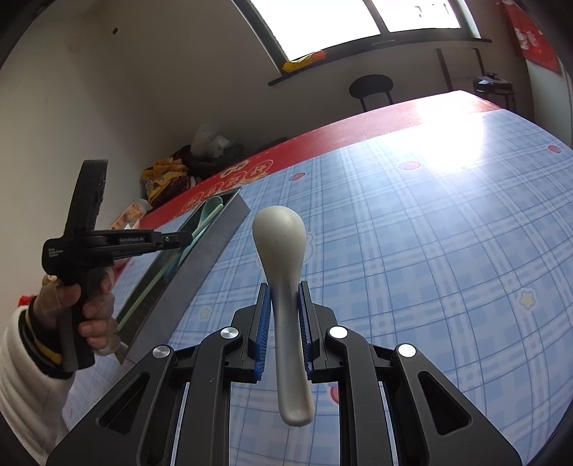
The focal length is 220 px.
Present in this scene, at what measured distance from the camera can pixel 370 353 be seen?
6.5 centimetres

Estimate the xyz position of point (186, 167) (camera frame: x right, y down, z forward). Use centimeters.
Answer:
(-50.6, -37.0, 104.9)

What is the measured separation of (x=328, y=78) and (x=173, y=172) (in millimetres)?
966

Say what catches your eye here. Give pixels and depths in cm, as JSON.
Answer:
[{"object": "off-white spoon", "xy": [281, 244], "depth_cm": 13.5}]

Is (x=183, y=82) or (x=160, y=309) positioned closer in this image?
(x=160, y=309)

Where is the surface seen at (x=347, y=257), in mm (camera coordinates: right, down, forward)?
(56, 17, 185)

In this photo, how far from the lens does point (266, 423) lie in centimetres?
10.8

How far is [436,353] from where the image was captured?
0.308 feet

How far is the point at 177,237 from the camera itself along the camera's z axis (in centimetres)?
24.5

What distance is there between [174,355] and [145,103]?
1.654 m

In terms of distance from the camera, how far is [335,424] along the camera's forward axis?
0.092m

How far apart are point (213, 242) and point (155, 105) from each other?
4.798 feet

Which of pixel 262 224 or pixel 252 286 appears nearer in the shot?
pixel 262 224

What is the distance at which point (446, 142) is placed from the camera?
0.231 m

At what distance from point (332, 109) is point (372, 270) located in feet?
3.949

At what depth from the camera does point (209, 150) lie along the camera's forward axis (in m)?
1.109

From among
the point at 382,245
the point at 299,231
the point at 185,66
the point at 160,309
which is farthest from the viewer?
the point at 185,66

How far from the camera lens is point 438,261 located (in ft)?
0.446
